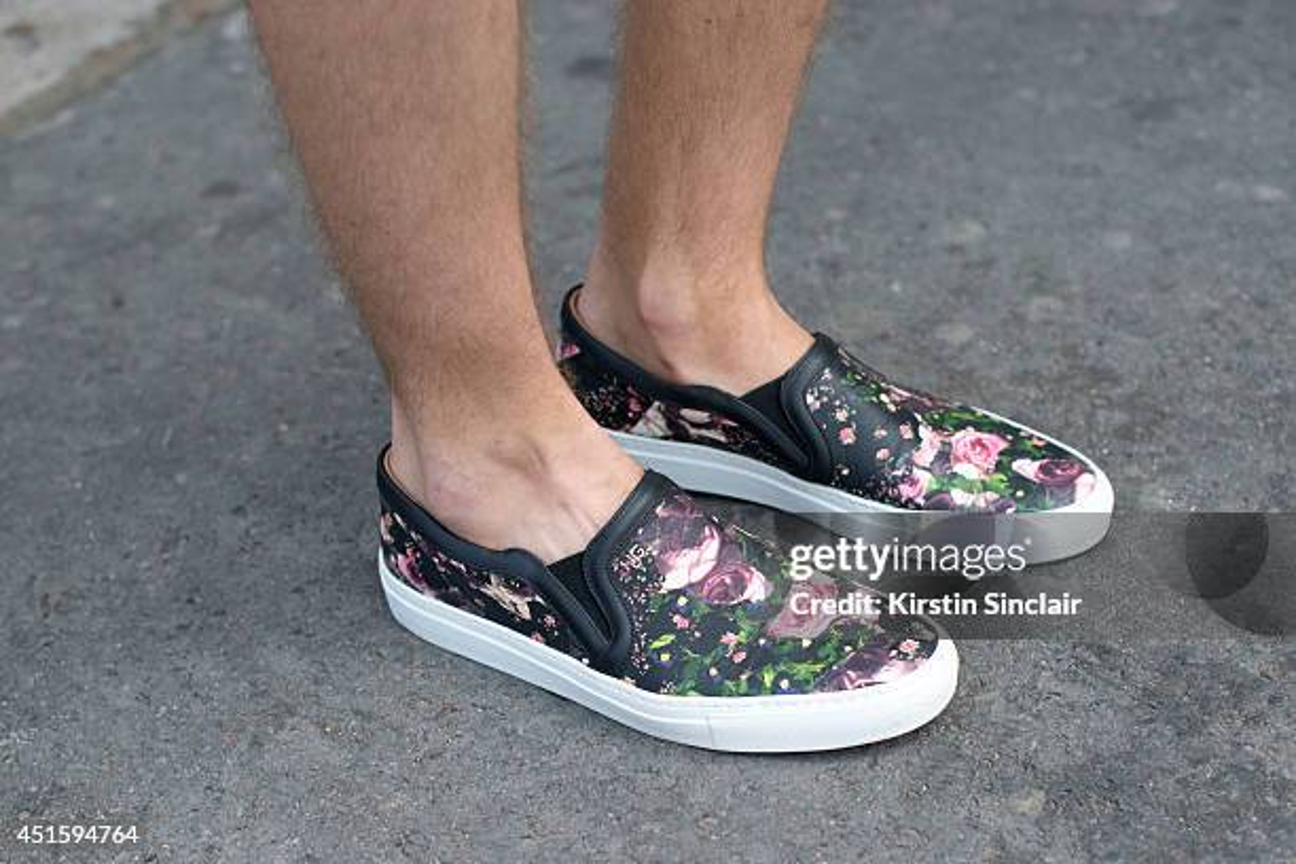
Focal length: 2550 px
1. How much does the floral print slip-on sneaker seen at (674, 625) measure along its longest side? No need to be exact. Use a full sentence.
At its longest, the floral print slip-on sneaker seen at (674, 625) measures roughly 11 inches.
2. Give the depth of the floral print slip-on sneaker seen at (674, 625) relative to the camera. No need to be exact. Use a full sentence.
Seen from the camera, the floral print slip-on sneaker seen at (674, 625) lies at a depth of 47 inches.
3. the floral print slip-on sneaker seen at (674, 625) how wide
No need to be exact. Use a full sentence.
The real width of the floral print slip-on sneaker seen at (674, 625) is roughly 4 inches.
